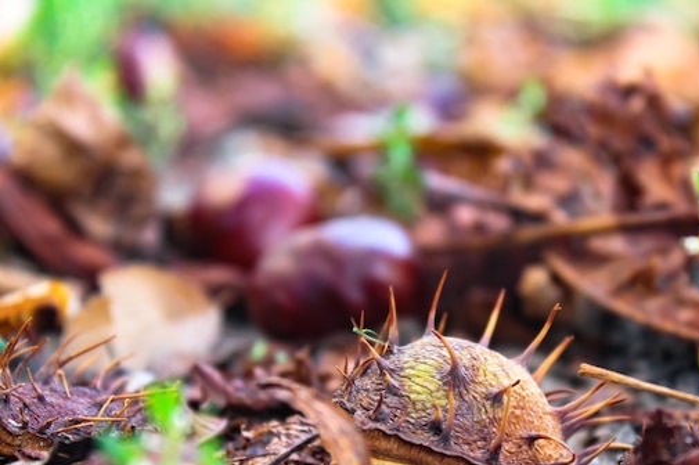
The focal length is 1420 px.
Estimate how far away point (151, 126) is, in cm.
46.5
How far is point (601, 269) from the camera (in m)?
0.36
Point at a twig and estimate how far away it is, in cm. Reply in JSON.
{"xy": [656, 217], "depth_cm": 35.4}
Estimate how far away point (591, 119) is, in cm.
39.3
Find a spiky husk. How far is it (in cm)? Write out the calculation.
Location: (460, 414)
Opposite edges: (352, 372), (573, 458)
Span in pixels = sqrt((573 - 352)^2 + (458 - 372)^2) = 237 px
Real span: about 4.1 cm
Depth = focal length * real span / span in pixels = 1420 * 4.1 / 237 = 24.6 cm
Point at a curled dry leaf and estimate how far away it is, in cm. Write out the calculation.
Location: (89, 165)
Opposite edges: (44, 101), (147, 247)
Span in pixels = sqrt((147 - 44)^2 + (247 - 101)^2) = 179 px
Real span: about 5.1 cm
Depth = focal length * real span / span in pixels = 1420 * 5.1 / 179 = 40.5 cm
